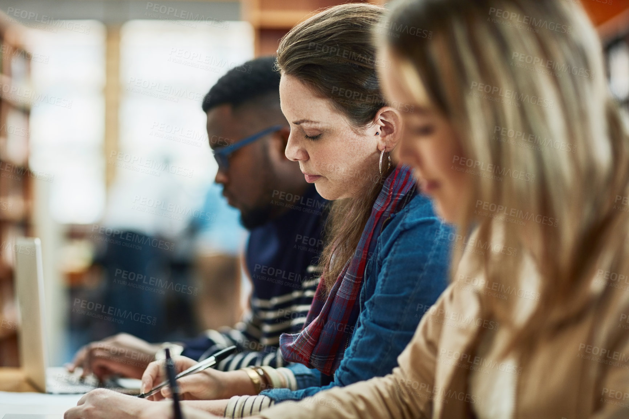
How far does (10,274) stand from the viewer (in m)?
3.93

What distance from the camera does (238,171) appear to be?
5.28 ft

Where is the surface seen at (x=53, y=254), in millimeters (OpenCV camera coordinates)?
(-1917, 329, 4062)

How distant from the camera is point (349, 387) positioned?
0.77m

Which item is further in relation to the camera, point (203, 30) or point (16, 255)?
point (203, 30)

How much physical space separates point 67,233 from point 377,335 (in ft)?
16.9

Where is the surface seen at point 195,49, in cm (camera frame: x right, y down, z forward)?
(-123, -167, 577)

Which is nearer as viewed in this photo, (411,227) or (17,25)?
(411,227)

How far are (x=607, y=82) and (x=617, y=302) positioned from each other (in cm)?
25

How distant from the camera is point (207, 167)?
219 inches

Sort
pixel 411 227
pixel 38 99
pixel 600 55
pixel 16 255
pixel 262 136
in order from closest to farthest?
pixel 600 55 < pixel 411 227 < pixel 16 255 < pixel 262 136 < pixel 38 99

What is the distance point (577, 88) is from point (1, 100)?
3.99 meters

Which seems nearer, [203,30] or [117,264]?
[117,264]

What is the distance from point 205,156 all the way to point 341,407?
5.11 metres

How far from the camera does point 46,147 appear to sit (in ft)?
18.4

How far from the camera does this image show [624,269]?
1.86ft

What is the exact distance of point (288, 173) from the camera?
1.58m

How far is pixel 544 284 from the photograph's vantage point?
591 millimetres

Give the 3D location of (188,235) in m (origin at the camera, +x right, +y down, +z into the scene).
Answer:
(-0.91, 0.19, 3.98)

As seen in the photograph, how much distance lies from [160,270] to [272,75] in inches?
109

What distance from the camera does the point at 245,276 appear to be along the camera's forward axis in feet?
5.78

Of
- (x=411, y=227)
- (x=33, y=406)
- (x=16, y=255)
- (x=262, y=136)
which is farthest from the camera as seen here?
(x=262, y=136)

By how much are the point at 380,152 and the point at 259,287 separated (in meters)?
0.73
